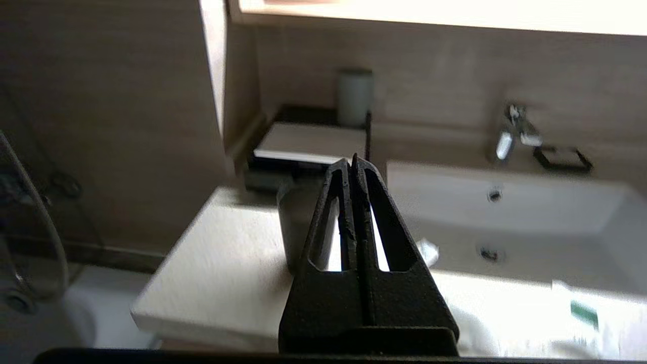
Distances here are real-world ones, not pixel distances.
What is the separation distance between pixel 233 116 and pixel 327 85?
257mm

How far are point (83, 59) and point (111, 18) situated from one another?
113mm

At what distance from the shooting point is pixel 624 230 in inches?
25.67

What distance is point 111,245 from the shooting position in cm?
89.4

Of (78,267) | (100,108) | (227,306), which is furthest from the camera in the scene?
(78,267)

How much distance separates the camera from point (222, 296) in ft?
1.41

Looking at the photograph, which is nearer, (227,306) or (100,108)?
(227,306)

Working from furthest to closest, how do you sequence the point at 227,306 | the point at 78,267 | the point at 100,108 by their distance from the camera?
1. the point at 78,267
2. the point at 100,108
3. the point at 227,306

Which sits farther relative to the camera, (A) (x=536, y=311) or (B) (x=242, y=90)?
(B) (x=242, y=90)

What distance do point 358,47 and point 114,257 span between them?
803 mm

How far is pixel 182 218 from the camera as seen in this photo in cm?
79.6

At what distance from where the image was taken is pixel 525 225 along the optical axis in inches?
29.57

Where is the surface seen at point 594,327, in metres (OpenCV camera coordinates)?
(0.337, 0.173, 0.410)

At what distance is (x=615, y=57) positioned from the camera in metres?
0.67

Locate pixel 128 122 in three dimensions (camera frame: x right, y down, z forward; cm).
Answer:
(-39.3, -13.3, 66.4)

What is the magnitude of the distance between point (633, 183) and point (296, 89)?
0.77m

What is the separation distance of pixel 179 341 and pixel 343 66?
0.65 metres

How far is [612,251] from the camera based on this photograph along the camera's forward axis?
26.19 inches

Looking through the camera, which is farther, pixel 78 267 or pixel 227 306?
pixel 78 267

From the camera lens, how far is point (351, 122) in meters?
0.76

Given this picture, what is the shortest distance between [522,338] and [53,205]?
104.4 cm

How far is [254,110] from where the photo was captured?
32.58 inches

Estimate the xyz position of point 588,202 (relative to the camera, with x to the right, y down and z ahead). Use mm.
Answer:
(549, 30, 684)
